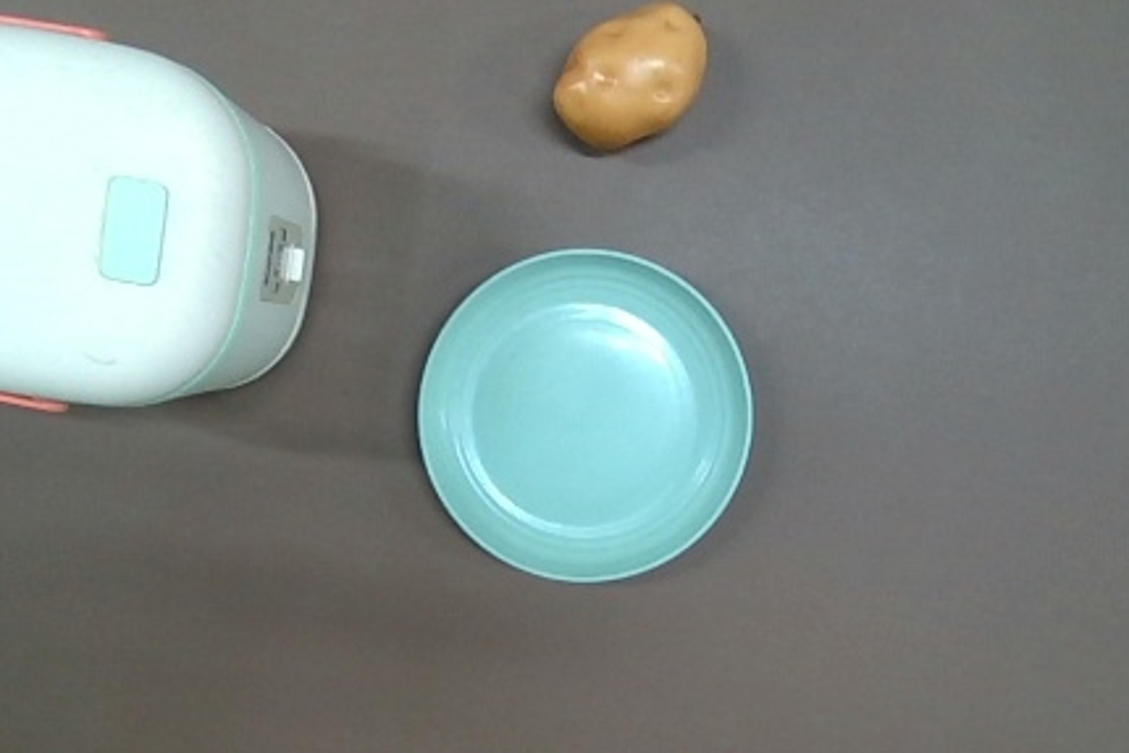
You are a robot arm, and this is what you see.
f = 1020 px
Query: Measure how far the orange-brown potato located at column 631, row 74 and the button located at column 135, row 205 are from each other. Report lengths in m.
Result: 0.268 meters.
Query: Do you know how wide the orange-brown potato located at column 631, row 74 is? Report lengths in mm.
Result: 88 millimeters.
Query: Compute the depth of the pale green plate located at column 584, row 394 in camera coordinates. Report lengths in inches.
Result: 24.3 inches.
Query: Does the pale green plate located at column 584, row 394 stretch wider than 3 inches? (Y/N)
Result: Y.
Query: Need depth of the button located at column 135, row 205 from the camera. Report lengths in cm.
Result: 43.2 centimeters.
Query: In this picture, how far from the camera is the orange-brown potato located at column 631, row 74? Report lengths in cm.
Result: 54.9 centimeters.
